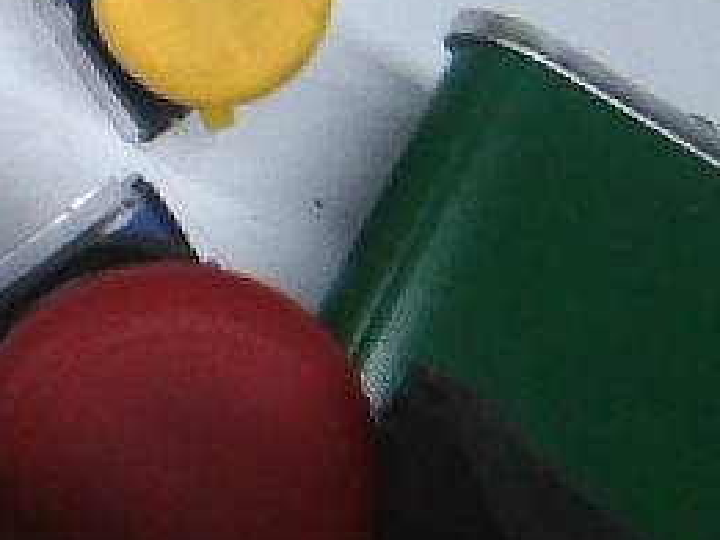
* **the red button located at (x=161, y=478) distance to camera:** 109 mm
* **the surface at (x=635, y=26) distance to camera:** 316 mm
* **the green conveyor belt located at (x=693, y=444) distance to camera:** 243 mm
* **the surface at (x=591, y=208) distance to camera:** 235 mm
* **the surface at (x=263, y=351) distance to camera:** 111 mm
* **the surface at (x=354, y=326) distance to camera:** 227 mm
